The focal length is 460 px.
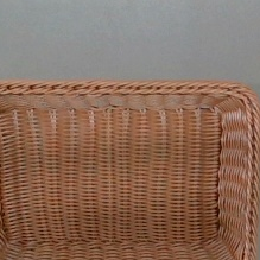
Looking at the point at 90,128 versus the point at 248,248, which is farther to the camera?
the point at 90,128

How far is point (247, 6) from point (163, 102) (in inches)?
5.87

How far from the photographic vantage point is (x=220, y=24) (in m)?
0.538

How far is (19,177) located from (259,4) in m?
0.355

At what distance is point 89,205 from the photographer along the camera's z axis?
57.6 centimetres

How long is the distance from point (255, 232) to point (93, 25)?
30.4 centimetres

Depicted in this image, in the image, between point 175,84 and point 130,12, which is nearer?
point 175,84

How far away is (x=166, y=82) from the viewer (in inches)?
19.46

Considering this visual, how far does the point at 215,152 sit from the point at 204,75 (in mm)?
95

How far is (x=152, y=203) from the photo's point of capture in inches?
22.56

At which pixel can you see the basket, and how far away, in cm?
(107, 90), 49.5 cm

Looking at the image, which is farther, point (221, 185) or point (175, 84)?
point (221, 185)

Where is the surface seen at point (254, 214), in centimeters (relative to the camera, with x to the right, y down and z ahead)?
(14.1, 9.6, 51.5)

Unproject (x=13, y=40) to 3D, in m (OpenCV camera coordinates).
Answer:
(-0.136, -0.104, 0.547)

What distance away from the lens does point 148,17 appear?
539 millimetres

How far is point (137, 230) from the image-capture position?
0.581 meters

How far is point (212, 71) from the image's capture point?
21.53 inches

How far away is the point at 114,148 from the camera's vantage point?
0.562 meters
